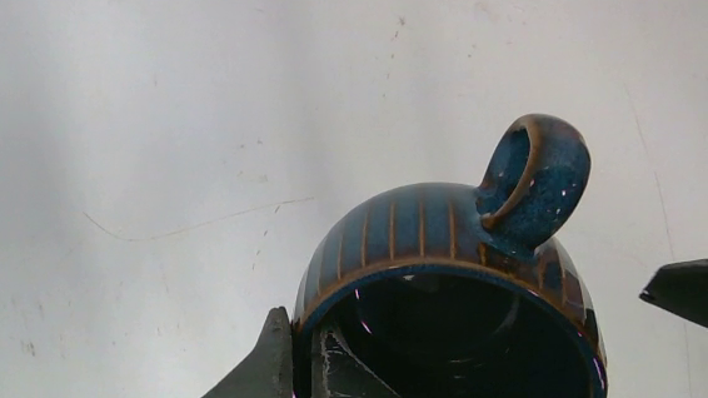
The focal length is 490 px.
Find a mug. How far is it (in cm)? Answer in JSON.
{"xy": [445, 283], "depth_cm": 15.8}
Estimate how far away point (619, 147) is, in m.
0.381
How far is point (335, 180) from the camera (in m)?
0.363
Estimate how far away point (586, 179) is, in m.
0.107
